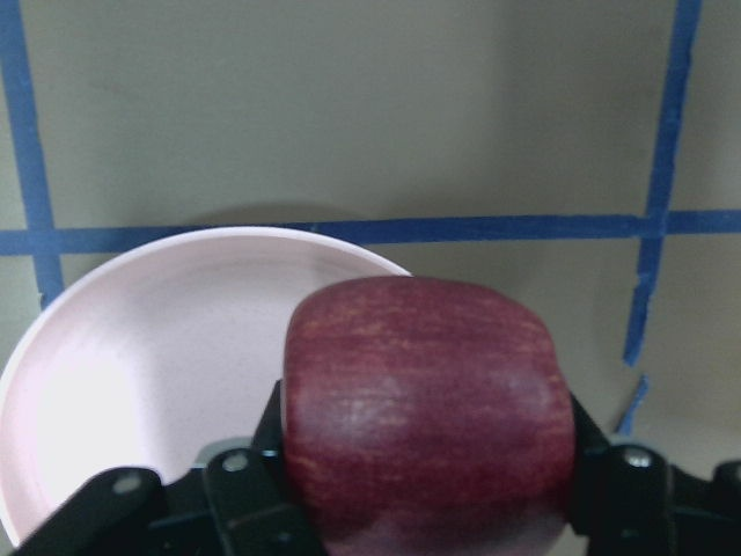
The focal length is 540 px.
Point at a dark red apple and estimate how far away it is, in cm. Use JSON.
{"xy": [428, 422], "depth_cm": 10.8}
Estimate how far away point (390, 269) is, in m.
0.188
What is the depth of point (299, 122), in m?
0.200
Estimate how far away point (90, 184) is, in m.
0.200
